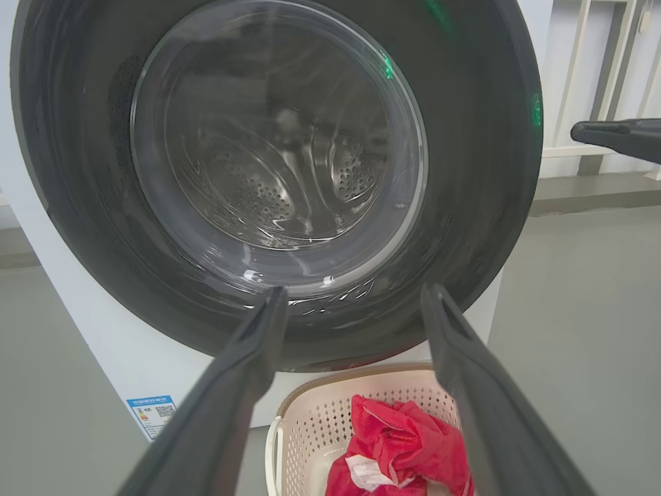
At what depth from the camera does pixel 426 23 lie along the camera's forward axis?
0.923 feet

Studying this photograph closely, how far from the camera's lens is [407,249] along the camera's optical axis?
0.402 meters

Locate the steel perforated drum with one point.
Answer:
(257, 193)

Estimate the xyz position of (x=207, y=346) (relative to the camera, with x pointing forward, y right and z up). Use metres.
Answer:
(0.433, -0.153, -0.124)

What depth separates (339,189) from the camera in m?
0.411

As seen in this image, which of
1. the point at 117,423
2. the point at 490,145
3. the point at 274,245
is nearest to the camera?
the point at 490,145

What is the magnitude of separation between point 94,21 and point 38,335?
0.887 m

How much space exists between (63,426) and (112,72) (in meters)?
0.668

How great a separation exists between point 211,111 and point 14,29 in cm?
16.4

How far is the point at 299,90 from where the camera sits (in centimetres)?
34.9

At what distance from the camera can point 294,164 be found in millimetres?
399

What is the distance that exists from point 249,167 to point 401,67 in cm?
20.2

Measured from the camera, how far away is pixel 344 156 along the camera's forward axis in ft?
1.277

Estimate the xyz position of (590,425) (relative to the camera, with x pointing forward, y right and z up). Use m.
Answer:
(0.523, 0.433, -0.297)

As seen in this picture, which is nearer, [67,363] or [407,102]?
[407,102]

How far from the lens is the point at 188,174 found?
392 millimetres

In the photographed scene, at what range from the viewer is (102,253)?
14.41 inches

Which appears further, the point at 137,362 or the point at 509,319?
the point at 509,319
